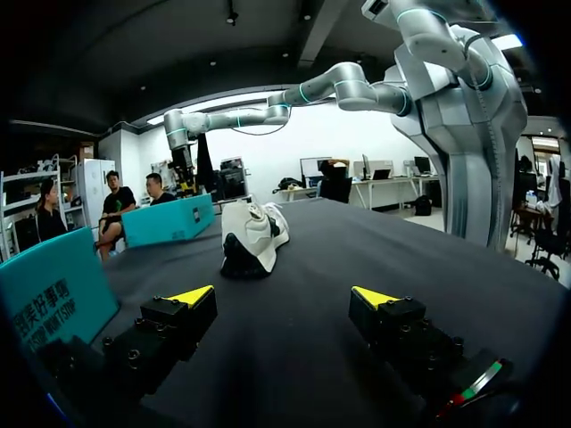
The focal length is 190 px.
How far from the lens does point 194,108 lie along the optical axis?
268.3 cm

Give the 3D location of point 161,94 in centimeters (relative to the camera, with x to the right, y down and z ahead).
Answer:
(-229.8, -231.0, 238.4)

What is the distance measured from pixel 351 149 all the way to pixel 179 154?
343.8 centimetres

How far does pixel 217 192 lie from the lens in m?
2.844

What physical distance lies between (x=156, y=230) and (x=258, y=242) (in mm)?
476

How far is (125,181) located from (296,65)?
12.437 feet

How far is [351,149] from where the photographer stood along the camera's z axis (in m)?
3.435

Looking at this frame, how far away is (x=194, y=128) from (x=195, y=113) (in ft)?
0.254

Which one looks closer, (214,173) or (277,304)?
(277,304)

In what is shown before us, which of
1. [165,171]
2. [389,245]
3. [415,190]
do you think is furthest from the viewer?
[415,190]

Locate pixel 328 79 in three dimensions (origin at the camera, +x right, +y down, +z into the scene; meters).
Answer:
(0.159, -0.493, 0.523)

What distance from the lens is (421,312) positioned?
5.9 centimetres

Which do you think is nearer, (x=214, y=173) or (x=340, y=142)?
(x=214, y=173)

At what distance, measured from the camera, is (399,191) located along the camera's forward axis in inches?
149.68

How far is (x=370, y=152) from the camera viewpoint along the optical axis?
348.3cm

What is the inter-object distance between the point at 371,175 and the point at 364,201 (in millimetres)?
563

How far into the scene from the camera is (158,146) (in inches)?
118.72

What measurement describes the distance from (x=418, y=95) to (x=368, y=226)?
1.529 feet

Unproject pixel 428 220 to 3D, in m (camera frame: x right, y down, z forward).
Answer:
(2.542, 0.039, 2.603)

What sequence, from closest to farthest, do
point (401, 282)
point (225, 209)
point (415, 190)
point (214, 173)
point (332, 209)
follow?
1. point (401, 282)
2. point (225, 209)
3. point (332, 209)
4. point (214, 173)
5. point (415, 190)

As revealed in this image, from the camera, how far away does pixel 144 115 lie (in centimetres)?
244.9

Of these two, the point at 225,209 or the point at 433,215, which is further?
the point at 433,215

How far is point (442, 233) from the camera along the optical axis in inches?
12.50
